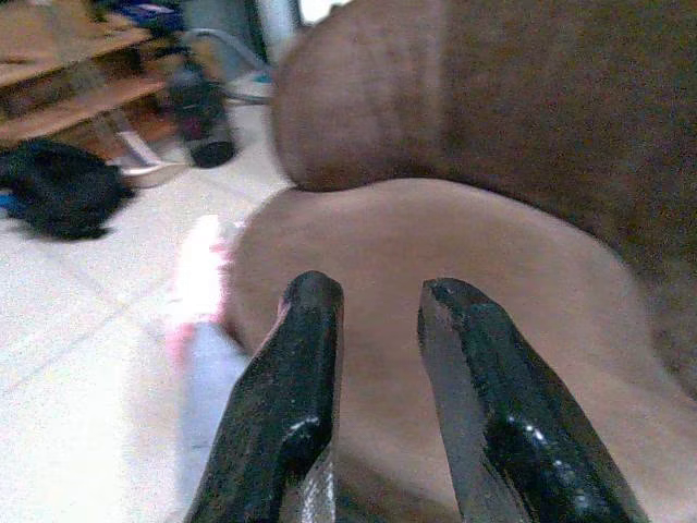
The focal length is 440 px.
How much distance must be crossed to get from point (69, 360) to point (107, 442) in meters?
0.277

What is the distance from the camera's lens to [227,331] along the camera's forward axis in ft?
2.234

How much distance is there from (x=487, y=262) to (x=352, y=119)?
34.2 cm

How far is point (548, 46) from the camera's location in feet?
2.087

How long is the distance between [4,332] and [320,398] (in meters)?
1.429

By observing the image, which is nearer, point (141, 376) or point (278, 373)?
point (278, 373)

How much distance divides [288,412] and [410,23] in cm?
78.2

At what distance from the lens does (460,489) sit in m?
0.078

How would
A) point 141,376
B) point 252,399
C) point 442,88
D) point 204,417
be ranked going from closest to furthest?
point 252,399 < point 204,417 < point 442,88 < point 141,376

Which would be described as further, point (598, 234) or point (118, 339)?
point (118, 339)

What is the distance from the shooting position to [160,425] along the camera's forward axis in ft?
3.026

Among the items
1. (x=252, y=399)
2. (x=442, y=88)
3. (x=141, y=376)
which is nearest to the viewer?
(x=252, y=399)

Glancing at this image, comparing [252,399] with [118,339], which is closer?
[252,399]

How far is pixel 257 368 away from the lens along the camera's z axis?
0.067m

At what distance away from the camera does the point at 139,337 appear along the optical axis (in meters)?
1.093

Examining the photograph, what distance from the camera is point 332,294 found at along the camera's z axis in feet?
0.289

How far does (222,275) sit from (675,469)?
661 mm

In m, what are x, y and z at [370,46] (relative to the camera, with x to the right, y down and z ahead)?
(0.032, -0.355, 0.728)

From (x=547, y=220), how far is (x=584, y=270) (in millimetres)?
123

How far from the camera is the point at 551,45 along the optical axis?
633 millimetres

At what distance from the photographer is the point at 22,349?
43.56 inches

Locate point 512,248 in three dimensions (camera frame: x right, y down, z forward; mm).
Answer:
(237, -16, 647)

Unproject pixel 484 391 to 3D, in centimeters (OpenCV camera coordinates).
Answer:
(1.9, 1.9, 6.4)
